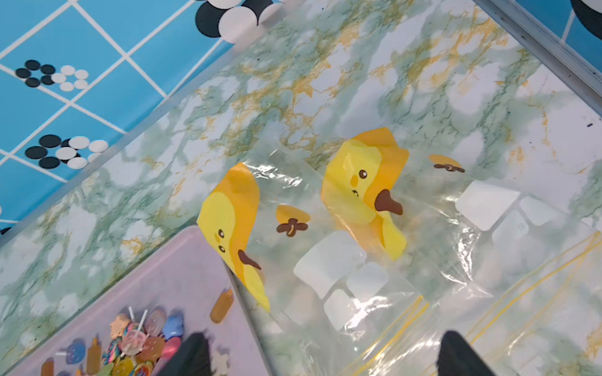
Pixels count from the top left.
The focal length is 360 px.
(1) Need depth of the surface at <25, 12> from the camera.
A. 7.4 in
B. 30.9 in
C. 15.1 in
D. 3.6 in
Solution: C
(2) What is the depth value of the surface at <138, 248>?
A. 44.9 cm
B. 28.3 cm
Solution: A
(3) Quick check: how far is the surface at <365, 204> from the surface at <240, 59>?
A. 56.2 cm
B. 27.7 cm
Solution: B
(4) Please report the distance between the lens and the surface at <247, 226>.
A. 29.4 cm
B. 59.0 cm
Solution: A
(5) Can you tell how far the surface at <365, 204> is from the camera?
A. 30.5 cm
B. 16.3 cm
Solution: A
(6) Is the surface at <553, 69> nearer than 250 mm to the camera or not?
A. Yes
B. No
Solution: B
